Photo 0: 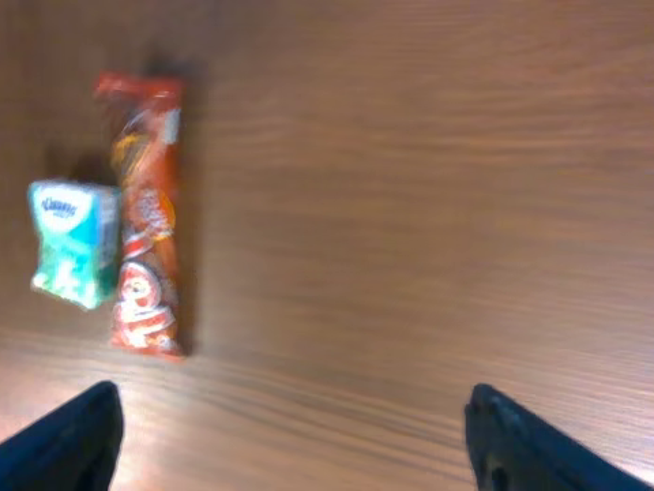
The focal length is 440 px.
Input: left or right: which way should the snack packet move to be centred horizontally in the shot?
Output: right
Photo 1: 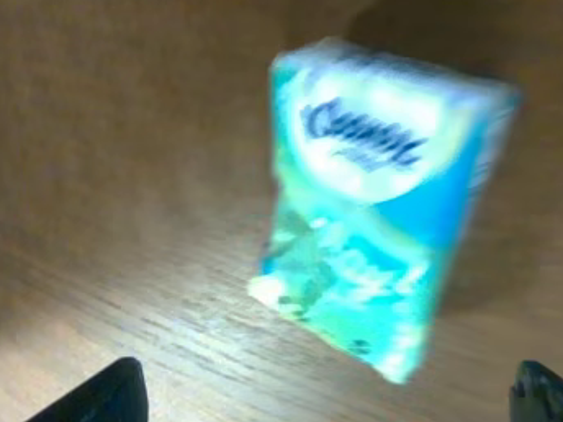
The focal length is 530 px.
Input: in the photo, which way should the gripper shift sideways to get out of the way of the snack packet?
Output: left
